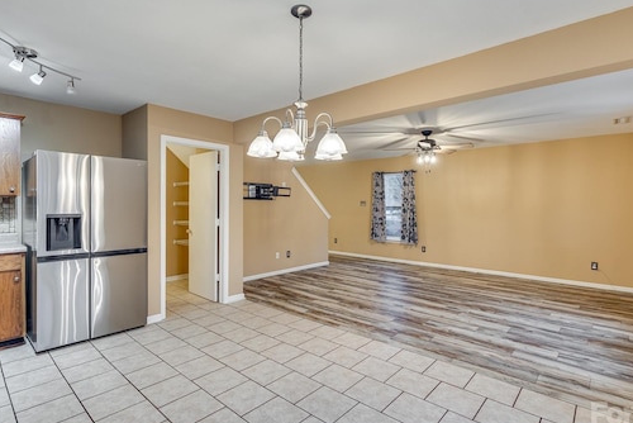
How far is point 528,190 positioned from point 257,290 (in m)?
5.34

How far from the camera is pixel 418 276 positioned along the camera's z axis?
6662 millimetres

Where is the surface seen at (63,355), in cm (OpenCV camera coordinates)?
(-239, 136, 323)

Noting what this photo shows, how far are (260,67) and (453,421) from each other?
308cm

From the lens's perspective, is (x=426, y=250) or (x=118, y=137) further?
(x=426, y=250)

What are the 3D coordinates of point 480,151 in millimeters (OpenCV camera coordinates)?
(3381, -1241, 6951)

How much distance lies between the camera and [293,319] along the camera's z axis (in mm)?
4207

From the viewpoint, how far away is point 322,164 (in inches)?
376

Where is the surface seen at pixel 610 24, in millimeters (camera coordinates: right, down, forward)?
(1818, -1153, 2069)

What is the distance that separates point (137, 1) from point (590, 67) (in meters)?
2.84

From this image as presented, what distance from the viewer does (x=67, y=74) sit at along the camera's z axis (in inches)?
122

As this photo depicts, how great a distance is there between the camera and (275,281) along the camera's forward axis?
623cm

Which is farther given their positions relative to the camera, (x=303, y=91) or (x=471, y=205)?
(x=471, y=205)

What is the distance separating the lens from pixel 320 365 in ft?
9.97

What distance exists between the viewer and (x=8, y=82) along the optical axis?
3336mm

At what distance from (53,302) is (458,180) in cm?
705

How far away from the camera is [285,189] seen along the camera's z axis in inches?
269

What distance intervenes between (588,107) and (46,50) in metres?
5.57

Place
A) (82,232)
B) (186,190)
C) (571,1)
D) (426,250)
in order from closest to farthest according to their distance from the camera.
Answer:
(571,1) < (82,232) < (186,190) < (426,250)

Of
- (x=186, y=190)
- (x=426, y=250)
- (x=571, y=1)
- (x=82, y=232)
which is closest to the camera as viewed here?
(x=571, y=1)

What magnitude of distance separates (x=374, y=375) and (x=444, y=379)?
0.58 m

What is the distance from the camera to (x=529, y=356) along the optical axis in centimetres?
324

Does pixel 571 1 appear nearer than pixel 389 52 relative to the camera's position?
Yes
